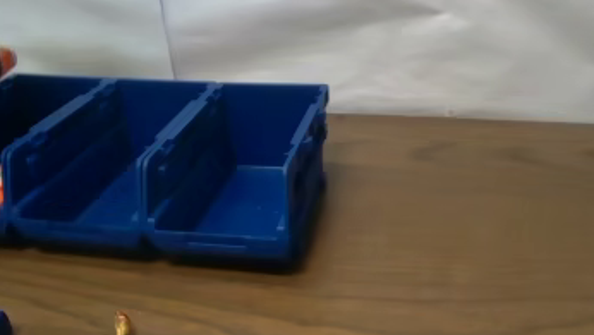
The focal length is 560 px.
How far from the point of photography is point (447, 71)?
0.581 m

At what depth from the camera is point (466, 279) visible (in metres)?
0.373

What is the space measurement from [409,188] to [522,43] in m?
0.205

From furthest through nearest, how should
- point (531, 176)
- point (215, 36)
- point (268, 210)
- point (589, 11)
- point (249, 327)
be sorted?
point (215, 36), point (589, 11), point (531, 176), point (268, 210), point (249, 327)

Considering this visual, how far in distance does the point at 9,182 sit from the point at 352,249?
0.241 meters

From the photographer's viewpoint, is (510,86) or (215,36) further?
(215,36)

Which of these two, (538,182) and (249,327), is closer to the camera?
(249,327)

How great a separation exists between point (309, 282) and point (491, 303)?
0.395 ft

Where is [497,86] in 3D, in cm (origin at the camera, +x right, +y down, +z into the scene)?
(21.1, -8.5, 57.7)

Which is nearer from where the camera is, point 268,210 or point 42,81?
point 268,210

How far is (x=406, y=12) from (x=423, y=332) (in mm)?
343

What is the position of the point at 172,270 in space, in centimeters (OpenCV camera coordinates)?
(-8.6, 7.3, 40.1)

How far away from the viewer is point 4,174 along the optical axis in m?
0.398

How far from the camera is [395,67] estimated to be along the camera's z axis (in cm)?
59.0

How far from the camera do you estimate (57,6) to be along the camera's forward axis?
64.1 centimetres

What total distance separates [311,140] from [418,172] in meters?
0.136

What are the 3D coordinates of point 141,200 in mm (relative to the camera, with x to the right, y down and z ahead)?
(-101, 22, 379)

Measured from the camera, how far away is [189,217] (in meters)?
0.426

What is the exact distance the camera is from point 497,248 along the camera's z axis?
39.9 cm

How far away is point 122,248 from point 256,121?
162 millimetres

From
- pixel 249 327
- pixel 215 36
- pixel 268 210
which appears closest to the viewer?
pixel 249 327

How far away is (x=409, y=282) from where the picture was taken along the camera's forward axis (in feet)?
1.225

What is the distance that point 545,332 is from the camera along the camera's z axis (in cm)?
32.3
